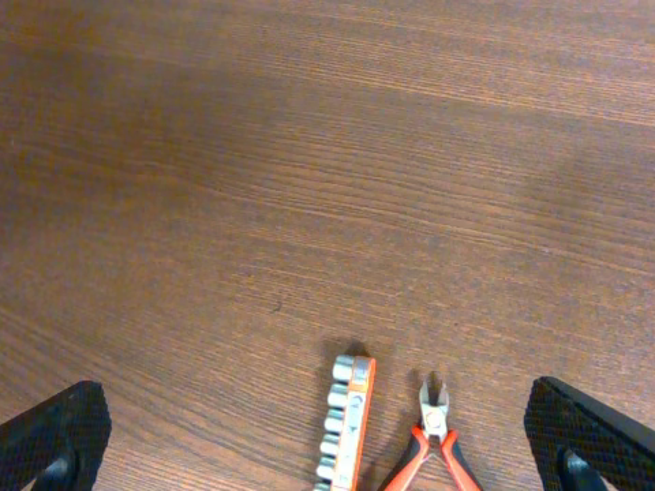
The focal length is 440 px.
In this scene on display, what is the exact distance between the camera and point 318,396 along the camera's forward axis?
0.888 ft

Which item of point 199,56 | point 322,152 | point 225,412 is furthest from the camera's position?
point 199,56

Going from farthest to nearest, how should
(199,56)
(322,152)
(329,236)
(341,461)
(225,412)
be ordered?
(199,56) > (322,152) > (329,236) > (225,412) > (341,461)

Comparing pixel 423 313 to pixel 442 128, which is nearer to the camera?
pixel 423 313

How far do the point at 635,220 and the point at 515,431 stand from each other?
15.2cm

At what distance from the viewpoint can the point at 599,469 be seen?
2.87 inches

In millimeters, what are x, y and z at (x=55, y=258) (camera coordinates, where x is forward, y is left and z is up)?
(323, 201, -10)

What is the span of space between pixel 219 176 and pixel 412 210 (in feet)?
0.469

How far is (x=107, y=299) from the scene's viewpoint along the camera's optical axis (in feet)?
1.011

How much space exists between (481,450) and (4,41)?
51.2 cm

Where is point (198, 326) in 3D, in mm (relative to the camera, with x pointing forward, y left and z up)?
(294, 86, -54)

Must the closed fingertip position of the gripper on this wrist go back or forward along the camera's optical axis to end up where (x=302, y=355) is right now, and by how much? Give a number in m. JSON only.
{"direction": "forward", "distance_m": 0.184}

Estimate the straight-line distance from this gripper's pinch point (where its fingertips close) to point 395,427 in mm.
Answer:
185

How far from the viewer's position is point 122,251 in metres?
0.318

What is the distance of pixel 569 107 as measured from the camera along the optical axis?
0.307 m

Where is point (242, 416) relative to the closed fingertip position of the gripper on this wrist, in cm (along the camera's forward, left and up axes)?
(17.8, 5.1, -7.2)

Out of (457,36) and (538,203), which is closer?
(538,203)

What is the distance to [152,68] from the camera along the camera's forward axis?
14.45 inches

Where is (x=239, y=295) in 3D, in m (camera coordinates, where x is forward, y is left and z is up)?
(0.297, 0.059, -0.033)

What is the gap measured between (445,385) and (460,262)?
0.252ft

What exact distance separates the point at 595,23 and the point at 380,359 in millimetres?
291

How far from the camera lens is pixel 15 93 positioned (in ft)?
1.242

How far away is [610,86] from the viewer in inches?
12.12

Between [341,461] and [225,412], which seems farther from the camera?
[225,412]

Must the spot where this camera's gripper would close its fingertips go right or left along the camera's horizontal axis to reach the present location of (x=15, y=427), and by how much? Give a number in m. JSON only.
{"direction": "left", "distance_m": 0.048}

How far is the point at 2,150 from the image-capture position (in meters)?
0.361

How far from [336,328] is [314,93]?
0.179 m
